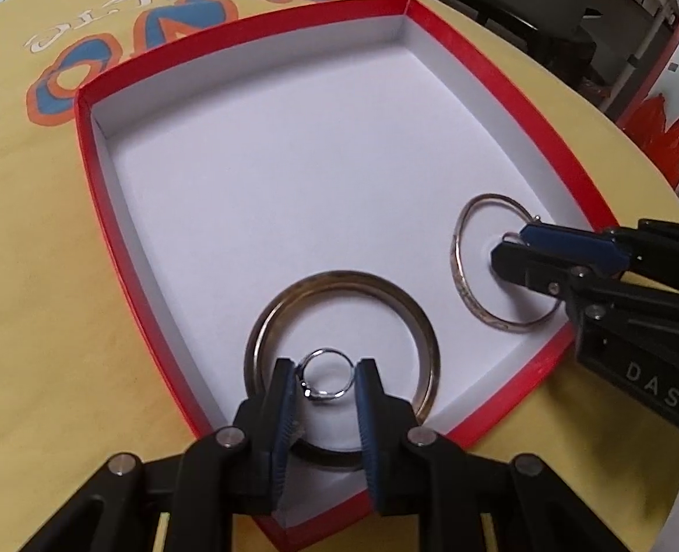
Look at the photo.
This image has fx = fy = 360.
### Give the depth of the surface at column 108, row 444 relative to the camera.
Approx. 10.0 cm.

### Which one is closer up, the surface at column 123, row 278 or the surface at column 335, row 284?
The surface at column 123, row 278.

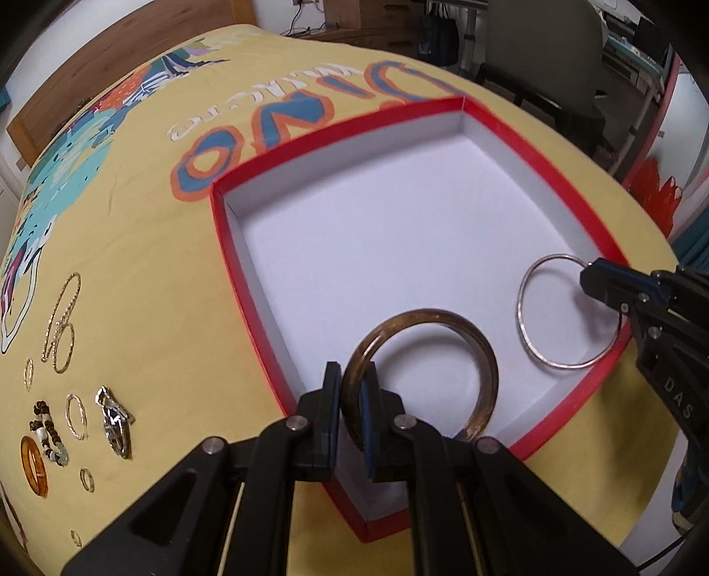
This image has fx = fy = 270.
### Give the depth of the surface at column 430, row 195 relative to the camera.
Approx. 17.3 cm.

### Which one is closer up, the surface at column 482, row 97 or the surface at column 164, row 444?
The surface at column 164, row 444.

